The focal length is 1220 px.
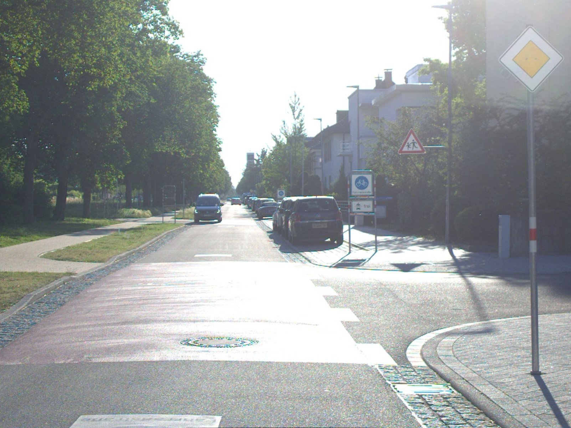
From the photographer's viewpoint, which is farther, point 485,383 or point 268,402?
point 485,383

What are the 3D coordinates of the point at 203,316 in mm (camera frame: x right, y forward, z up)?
(-1056, 15858, -1320)

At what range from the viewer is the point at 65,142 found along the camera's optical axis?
52.8m

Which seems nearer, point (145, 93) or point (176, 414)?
point (176, 414)

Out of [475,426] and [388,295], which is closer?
[475,426]

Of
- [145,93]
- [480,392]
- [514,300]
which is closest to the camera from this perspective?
[480,392]

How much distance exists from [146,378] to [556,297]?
386 inches

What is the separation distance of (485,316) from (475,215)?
791 inches

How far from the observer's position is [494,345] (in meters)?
13.2

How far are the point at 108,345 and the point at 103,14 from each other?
21.7m

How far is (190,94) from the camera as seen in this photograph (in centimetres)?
7055

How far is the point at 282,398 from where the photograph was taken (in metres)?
9.72

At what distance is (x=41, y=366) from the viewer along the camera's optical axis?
11.6 meters

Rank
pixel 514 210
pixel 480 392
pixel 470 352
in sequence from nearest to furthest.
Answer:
pixel 480 392
pixel 470 352
pixel 514 210

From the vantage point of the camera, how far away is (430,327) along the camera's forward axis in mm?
15060

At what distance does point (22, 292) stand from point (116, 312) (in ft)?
10.2

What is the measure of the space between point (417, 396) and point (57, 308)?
27.9 feet

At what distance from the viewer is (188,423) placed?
337 inches

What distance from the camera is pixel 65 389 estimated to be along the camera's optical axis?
33.4 feet

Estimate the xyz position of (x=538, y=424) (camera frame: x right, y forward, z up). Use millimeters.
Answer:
(1795, 8679, -1479)

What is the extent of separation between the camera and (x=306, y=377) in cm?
1089

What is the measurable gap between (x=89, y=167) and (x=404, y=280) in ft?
134

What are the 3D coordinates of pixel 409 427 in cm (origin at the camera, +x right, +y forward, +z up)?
(88, 869, -150)
